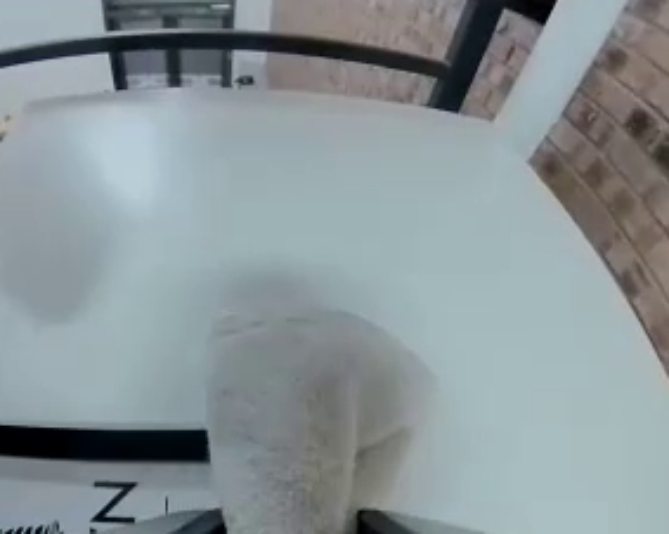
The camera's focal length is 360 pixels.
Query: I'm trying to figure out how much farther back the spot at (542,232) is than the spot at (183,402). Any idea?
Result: 174 mm more distance.
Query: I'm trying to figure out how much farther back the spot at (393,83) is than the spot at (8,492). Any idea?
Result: 1270 mm more distance.
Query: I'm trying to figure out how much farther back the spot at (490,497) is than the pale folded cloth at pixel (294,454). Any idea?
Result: 80 mm more distance.
